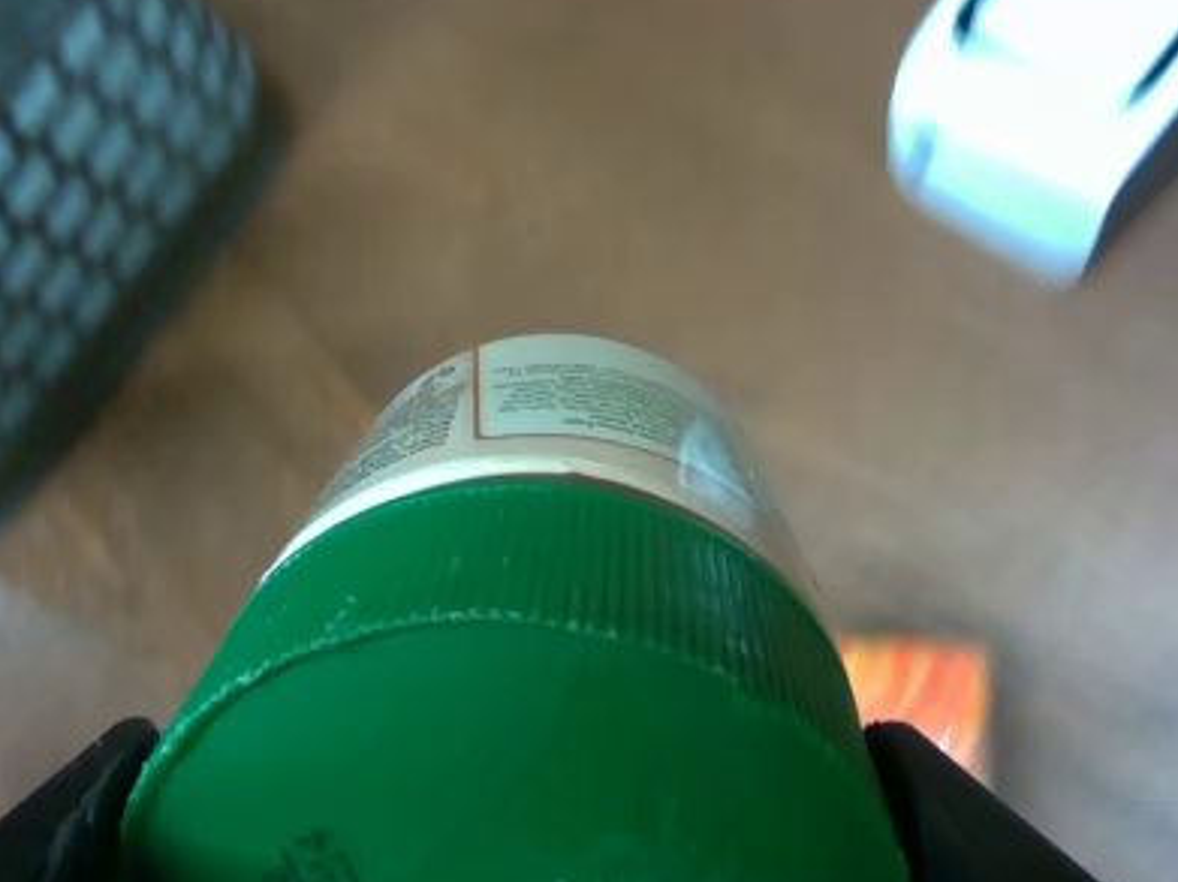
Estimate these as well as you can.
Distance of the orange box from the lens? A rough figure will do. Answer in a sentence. The camera's distance to the orange box comes out to 308 mm.
